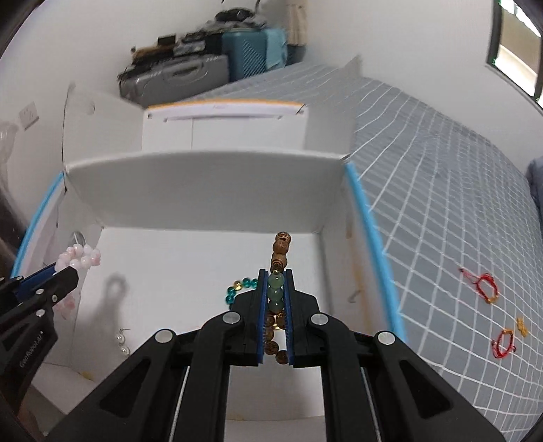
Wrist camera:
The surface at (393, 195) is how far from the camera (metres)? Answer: 0.363 m
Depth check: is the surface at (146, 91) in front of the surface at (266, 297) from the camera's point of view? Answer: No
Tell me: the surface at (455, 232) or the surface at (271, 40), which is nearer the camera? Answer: The surface at (455, 232)
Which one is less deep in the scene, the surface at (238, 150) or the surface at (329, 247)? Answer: The surface at (238, 150)
